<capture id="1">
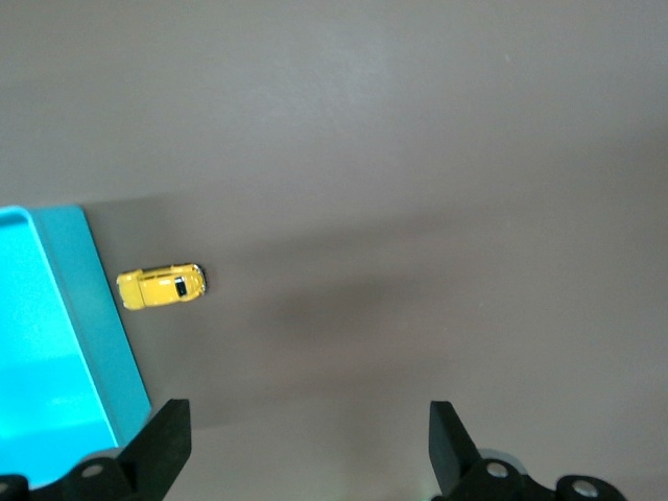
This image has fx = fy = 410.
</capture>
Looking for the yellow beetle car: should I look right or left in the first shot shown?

Left

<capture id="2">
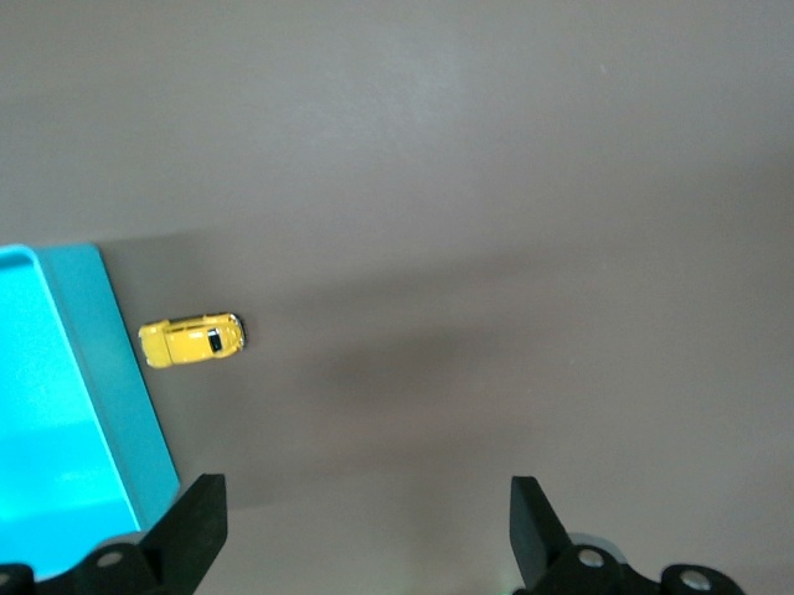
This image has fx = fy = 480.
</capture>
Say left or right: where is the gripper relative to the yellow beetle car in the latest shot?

Right

